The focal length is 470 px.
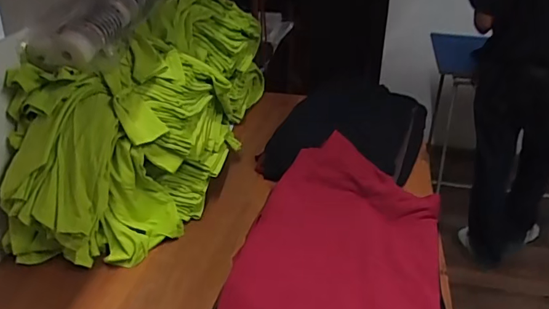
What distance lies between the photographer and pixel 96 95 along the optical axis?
3.112ft

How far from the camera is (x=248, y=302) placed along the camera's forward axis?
0.738 meters

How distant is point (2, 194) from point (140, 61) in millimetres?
368

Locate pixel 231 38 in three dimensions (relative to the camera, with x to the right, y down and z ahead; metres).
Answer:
(-0.116, -0.312, 1.273)

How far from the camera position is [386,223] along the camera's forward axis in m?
0.985

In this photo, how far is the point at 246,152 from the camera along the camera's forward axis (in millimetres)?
1295

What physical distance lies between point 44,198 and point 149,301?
275mm

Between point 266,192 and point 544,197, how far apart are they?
5.443 feet

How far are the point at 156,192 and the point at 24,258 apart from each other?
28.4 centimetres

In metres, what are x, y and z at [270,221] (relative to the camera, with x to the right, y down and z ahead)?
(-0.008, 0.131, 0.924)

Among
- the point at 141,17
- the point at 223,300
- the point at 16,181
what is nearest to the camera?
the point at 223,300

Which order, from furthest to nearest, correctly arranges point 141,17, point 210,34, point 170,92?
1. point 210,34
2. point 141,17
3. point 170,92

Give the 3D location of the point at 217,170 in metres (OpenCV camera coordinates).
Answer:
(-0.134, 0.038, 1.120)

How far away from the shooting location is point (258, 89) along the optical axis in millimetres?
1599

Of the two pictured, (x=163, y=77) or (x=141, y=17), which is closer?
(x=163, y=77)

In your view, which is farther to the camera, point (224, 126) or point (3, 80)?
point (224, 126)

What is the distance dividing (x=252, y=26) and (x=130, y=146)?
1.899 ft

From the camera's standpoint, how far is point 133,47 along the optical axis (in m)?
1.013

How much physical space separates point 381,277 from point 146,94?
1.929 feet

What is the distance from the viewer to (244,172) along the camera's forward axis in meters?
1.234

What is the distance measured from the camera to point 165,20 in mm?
1144

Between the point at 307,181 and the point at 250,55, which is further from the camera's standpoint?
the point at 250,55

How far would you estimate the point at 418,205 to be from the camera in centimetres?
103.4
